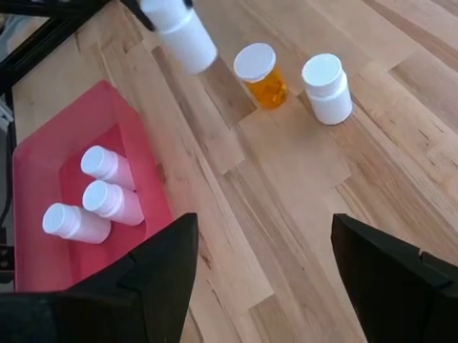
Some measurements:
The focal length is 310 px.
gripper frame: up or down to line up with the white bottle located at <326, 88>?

up

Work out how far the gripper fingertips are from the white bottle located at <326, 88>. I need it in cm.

roughly 20.4 cm

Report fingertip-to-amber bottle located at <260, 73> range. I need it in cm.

roughly 23.7 cm

